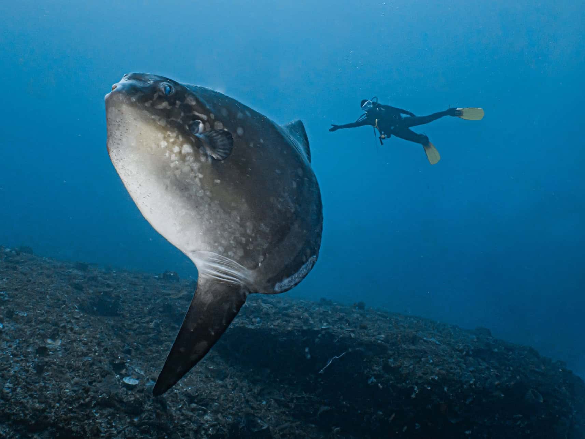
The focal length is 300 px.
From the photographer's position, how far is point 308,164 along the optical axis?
7.00ft

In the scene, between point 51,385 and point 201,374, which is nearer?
point 51,385

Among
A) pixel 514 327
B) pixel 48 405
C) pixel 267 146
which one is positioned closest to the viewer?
pixel 267 146

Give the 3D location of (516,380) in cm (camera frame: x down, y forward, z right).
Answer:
(373, 716, 517)

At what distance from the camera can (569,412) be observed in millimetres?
7186

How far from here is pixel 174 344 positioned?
137 centimetres

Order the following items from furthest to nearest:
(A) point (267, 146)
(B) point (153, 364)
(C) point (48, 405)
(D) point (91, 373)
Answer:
(B) point (153, 364), (D) point (91, 373), (C) point (48, 405), (A) point (267, 146)

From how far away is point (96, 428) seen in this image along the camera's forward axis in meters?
3.18

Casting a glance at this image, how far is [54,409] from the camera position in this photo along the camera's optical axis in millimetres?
3204

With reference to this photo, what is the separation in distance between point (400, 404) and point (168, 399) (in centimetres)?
390

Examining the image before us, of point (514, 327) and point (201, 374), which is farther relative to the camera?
point (514, 327)

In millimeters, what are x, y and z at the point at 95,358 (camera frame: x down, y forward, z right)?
(2064, 4271, -2944)

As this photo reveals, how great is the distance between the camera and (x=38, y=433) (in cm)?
294

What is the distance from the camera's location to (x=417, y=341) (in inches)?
308

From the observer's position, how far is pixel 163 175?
134cm

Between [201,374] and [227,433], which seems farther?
[201,374]

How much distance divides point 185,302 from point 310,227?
7049 mm

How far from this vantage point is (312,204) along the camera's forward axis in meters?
1.84

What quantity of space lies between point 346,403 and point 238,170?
214 inches

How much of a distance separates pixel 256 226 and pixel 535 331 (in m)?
57.1

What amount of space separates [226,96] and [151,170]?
679 mm

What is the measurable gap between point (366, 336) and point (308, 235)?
6.14m

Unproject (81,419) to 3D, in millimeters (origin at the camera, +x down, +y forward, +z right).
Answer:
(2240, 3221, -2375)
